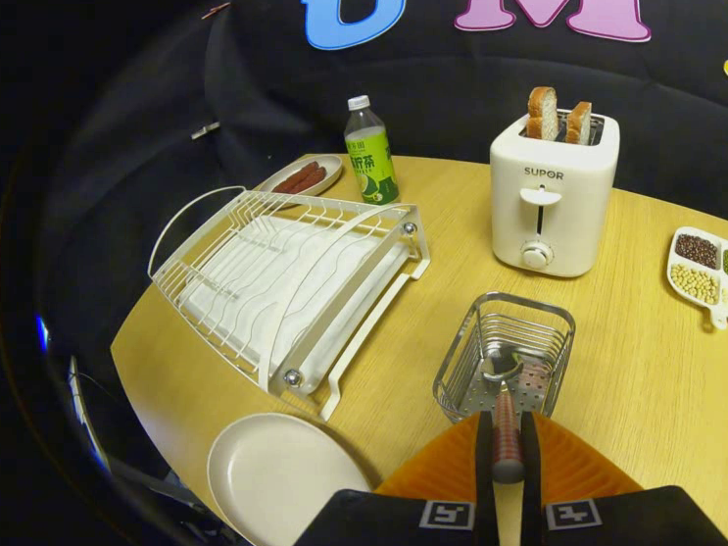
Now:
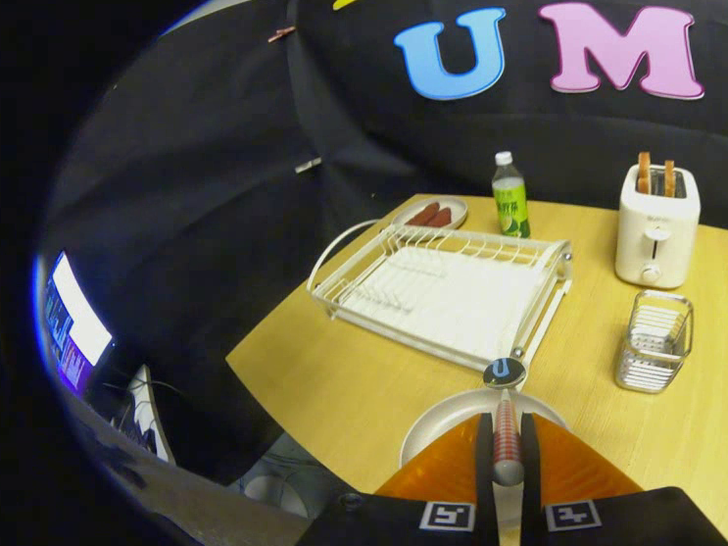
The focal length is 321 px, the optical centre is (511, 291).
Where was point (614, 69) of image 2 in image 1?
[536, 5]
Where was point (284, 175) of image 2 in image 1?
[183, 142]
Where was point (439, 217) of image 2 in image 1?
[308, 179]
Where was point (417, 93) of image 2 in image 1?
[311, 45]
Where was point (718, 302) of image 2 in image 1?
[641, 301]
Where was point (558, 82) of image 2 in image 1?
[463, 21]
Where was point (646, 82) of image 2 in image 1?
[575, 21]
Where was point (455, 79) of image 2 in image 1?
[350, 28]
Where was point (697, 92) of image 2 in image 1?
[641, 35]
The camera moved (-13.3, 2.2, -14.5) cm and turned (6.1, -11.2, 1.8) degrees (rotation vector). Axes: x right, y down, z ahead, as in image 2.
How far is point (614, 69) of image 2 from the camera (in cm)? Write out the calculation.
Match in image 1: (536, 5)
Lens distortion: too large to triangulate
Depth by eye ≈ 52.1 cm
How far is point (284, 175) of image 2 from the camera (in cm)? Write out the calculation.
Match in image 1: (183, 142)
Lens distortion: too large to triangulate
Depth by eye ≈ 81.3 cm
